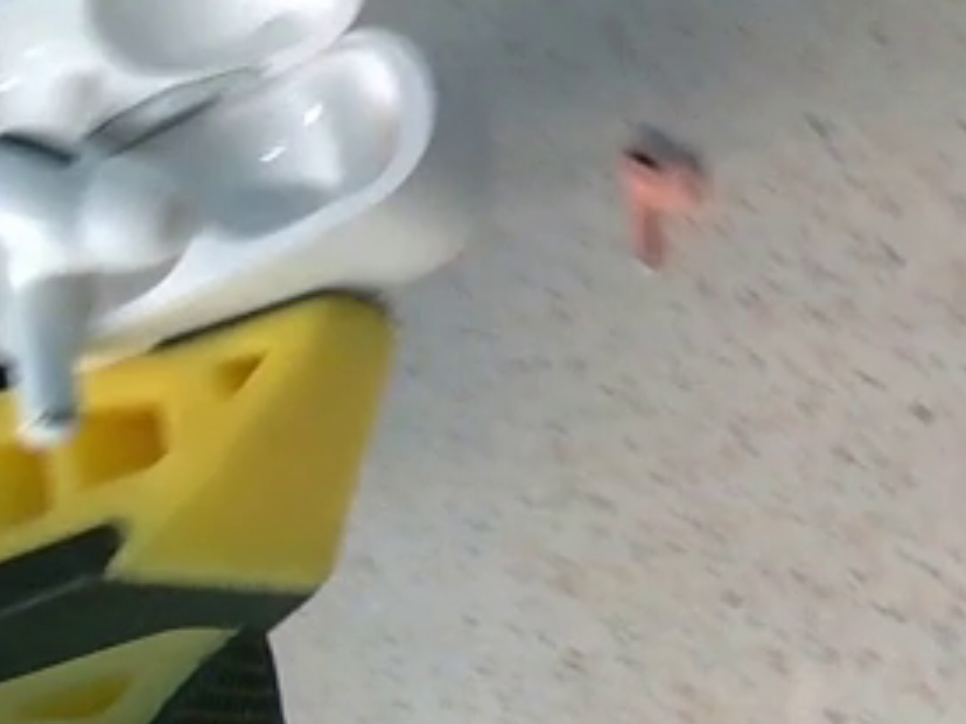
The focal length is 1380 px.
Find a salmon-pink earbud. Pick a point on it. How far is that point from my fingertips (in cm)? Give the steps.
Where the fingertips would meet: at (679, 697), depth ~ 9.3 cm
Salmon-pink earbud: at (656, 190), depth ~ 35.4 cm
Ahead = object depth - fingertip depth = 35.4 - 9.3 = 26.1 cm
Right of the fingertips ~ -0.2 cm
Down from the fingertips ~ -3.4 cm
Total distance = sqrt(ahead**2 + right**2 + down**2) = sqrt(26.1**2 + (-0.2)**2 + (-3.4)**2) = 26.3 cm
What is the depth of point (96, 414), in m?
0.15
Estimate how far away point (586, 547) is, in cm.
36.9
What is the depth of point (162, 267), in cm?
14.5
